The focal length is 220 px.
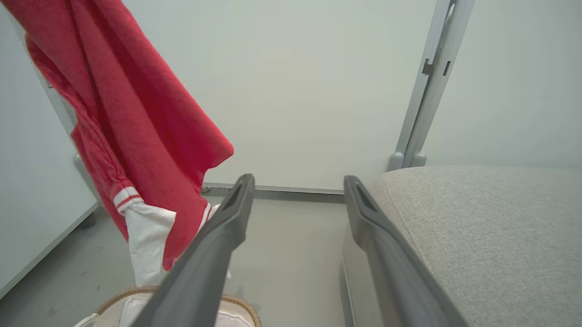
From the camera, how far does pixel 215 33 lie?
1.791ft

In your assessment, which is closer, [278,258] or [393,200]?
[393,200]

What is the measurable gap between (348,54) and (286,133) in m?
0.273

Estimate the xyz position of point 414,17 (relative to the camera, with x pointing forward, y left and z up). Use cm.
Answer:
(50.8, -29.2, 33.9)

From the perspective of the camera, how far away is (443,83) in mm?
579

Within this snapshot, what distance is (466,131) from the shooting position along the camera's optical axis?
636 mm

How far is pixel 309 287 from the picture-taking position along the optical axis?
1.844 ft

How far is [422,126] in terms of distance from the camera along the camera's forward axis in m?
0.643

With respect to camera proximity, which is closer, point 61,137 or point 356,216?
point 356,216

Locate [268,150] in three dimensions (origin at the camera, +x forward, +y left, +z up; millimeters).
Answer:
(714, 72, 39)

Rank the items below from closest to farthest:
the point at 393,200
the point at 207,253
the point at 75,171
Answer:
the point at 207,253, the point at 393,200, the point at 75,171

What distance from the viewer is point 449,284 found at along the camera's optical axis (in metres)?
0.233

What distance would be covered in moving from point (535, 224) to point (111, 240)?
0.978 metres

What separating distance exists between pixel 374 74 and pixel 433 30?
162 mm

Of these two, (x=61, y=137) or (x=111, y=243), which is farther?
(x=111, y=243)

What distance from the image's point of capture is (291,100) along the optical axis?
626 millimetres

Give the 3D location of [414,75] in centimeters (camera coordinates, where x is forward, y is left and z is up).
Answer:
(57.5, -32.4, 22.7)

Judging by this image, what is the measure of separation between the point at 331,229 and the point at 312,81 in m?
0.459

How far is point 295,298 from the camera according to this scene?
0.537 m

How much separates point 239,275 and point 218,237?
591 mm

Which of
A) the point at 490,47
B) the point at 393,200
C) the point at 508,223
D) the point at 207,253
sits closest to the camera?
the point at 207,253

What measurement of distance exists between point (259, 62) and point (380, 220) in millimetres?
584

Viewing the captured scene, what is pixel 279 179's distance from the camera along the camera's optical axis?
0.771 metres
